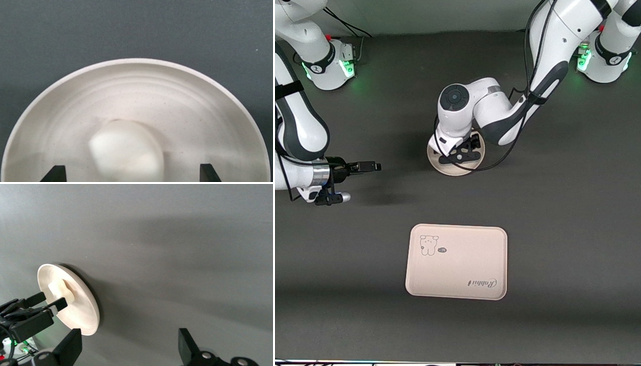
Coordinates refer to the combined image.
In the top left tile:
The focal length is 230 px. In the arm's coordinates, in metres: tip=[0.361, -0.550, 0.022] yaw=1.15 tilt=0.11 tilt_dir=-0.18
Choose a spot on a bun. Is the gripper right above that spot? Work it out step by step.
Bun: at (129, 163)
Spot straight below the gripper: (134, 165)
Offset right in the picture: about -0.005 m
Offset up in the picture: about 0.001 m
Picture right, in the arm's axes = (cos(yaw), sin(yaw)) = (cos(1.15), sin(1.15)) = (0.408, 0.913)
Picture up, in the arm's axes = (-sin(yaw), cos(yaw)) = (-0.913, 0.408)
Move = offset right * picture right + offset up * picture up = -0.005 * (0.408, 0.913) + 0.001 * (-0.913, 0.408) = (-0.003, -0.004) m
Target = tip + move = (0.361, -0.550) + (-0.003, -0.004) = (0.358, -0.554) m
Length of the move = sqrt((-0.003)^2 + (-0.004)^2) = 0.005 m
Lined up (within 0.02 m)? 0.005 < 0.02, so yes
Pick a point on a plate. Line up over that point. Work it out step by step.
Plate: at (135, 67)
Spot straight below the gripper: (134, 165)
Offset right in the picture: about 0.003 m
Offset up in the picture: about 0.079 m
Picture right, in the arm's axes = (cos(yaw), sin(yaw)) = (cos(1.15), sin(1.15)) = (0.408, 0.913)
Picture up, in the arm's axes = (-sin(yaw), cos(yaw)) = (-0.913, 0.408)
Move = offset right * picture right + offset up * picture up = 0.003 * (0.408, 0.913) + 0.079 * (-0.913, 0.408) = (-0.071, 0.035) m
Target = tip + move = (0.361, -0.550) + (-0.071, 0.035) = (0.290, -0.515) m
Length of the move = sqrt((-0.071)^2 + 0.035^2) = 0.079 m
Lined up already (within 0.02 m)? 0.079 >= 0.02, so no
